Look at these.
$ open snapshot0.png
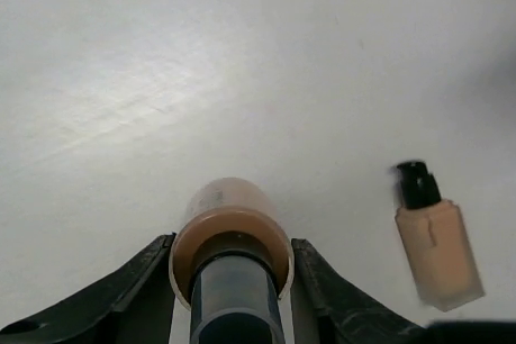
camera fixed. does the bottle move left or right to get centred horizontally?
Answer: left
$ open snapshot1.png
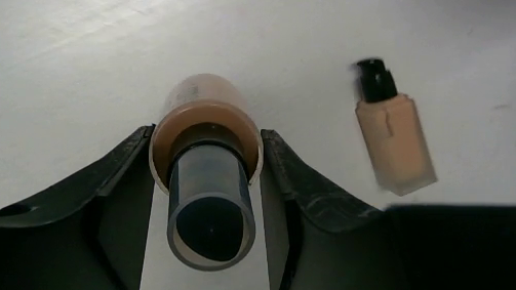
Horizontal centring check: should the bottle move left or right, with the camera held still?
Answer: left
